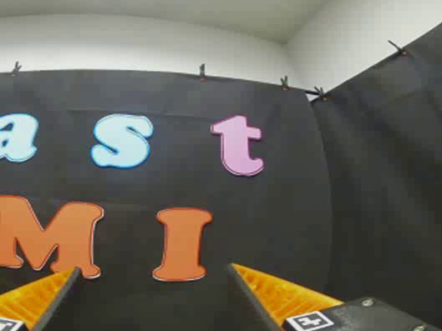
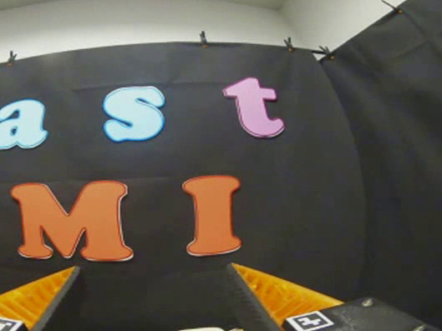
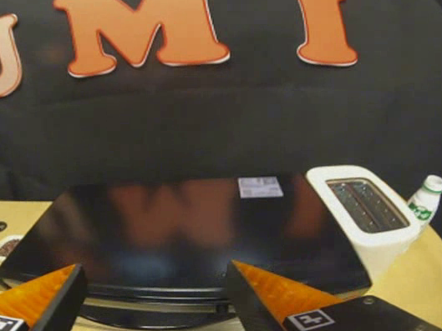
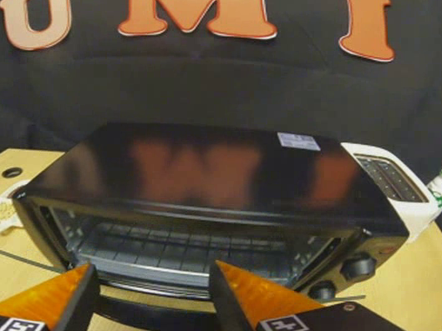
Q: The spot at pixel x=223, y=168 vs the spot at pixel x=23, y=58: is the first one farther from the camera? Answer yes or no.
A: No.
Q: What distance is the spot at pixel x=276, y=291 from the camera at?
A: ~11.2 cm.
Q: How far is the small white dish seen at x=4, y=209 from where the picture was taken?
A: ~45.0 cm.
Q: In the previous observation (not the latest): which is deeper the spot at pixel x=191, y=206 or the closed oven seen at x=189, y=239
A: The spot at pixel x=191, y=206.
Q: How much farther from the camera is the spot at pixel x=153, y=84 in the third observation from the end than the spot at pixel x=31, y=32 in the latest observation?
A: 29.9 cm.
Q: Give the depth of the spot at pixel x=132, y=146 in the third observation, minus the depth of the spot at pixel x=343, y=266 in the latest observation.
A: 37.2 cm.
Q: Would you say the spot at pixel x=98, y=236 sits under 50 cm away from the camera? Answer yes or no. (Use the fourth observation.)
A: Yes.
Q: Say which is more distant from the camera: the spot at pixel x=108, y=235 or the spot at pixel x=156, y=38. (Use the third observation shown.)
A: The spot at pixel x=156, y=38.
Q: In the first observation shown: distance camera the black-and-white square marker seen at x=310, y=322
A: ~7.6 cm.
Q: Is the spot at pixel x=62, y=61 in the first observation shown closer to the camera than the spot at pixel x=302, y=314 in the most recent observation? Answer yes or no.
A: No.
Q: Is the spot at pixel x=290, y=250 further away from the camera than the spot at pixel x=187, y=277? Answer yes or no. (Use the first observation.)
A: Yes.
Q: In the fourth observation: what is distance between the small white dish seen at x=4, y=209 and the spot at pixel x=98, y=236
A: ~30.3 cm.
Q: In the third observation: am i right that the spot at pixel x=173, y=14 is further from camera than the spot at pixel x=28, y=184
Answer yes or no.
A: No.
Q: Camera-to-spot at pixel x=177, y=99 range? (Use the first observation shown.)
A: ~92.1 cm.
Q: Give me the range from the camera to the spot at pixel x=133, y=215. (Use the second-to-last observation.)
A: ~30.8 cm.
